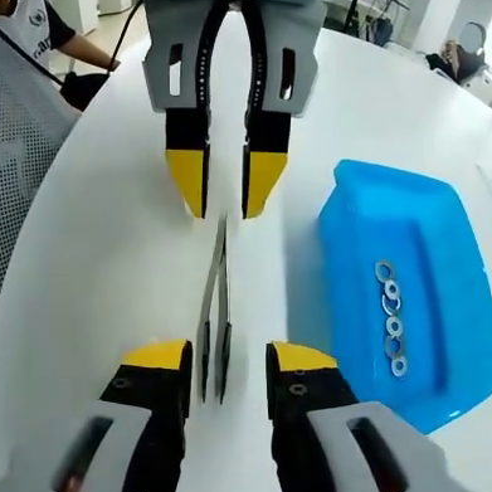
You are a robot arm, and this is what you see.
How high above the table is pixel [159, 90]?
3.5 in.
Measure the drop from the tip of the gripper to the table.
0.7 in.
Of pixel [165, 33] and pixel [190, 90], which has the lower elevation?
Pixel [190, 90].
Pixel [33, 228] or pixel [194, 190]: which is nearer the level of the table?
Pixel [33, 228].
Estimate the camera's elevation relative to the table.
6.2 in.
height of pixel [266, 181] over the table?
1.9 in.
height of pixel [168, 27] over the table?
4.7 in.
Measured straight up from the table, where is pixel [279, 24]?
4.9 in.
